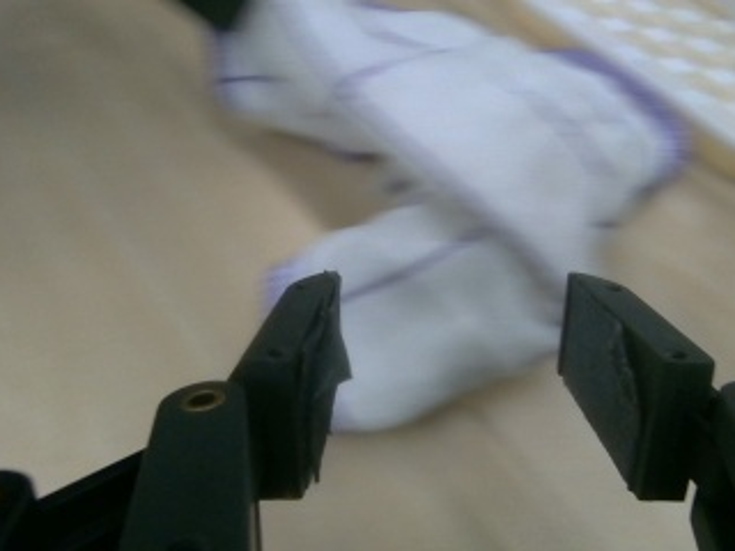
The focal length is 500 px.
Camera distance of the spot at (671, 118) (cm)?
18.3 cm

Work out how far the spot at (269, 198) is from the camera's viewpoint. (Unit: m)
0.195 m

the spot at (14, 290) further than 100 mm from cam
Yep

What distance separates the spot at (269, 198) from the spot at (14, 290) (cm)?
9.6 cm

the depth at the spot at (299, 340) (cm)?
7.6 cm

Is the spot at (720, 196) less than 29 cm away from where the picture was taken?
Yep

